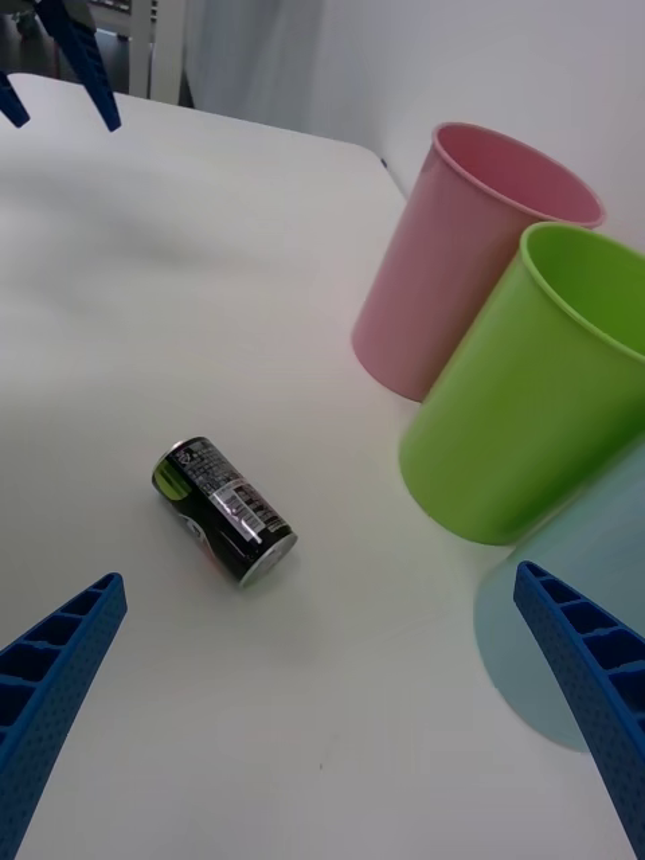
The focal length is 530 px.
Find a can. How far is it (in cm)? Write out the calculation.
Pixel: (221, 509)
Edges: (172, 449), (273, 566)
Size in pixels = √((273 − 172)² + (566 − 449)²) = 155 px
Physical size ≈ 10.9 cm
Distance = focal length × physical size ÷ size in pixels = 530 × 10.9 ÷ 155 = 37.3 cm
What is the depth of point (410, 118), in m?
0.872
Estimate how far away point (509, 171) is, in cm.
51.5
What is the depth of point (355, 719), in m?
0.341
